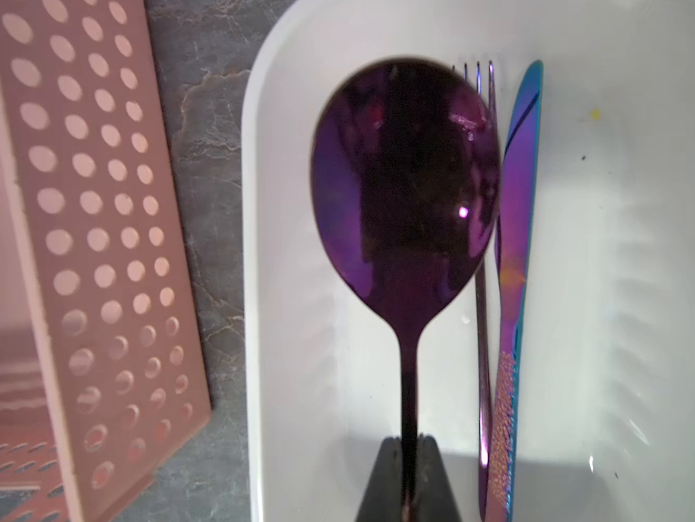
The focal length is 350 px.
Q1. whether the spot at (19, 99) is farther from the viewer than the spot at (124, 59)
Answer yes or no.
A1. No

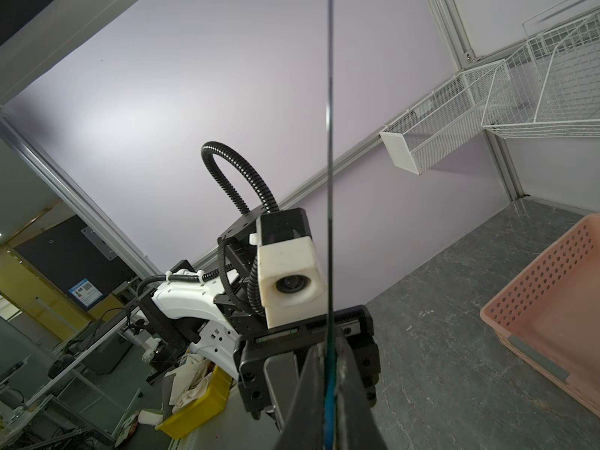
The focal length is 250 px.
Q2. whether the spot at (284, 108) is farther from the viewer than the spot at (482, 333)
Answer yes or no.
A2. Yes

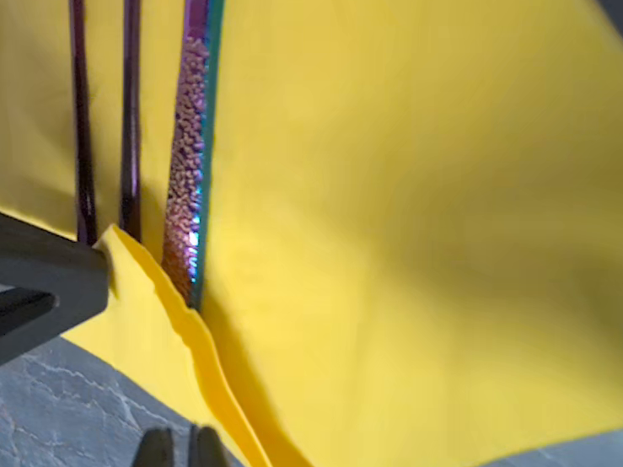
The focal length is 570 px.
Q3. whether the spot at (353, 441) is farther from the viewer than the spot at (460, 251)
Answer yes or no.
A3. Yes

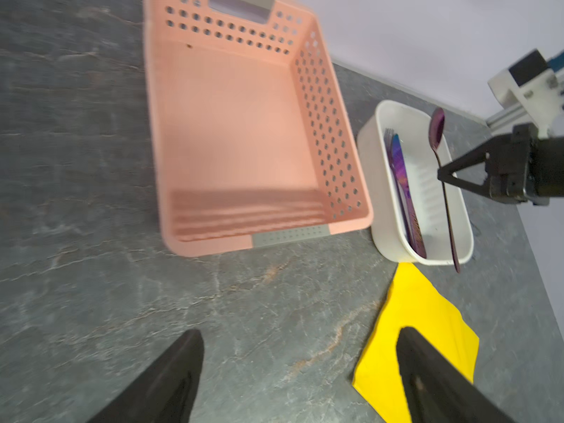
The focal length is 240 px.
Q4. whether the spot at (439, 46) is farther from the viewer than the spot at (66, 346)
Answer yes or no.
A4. Yes

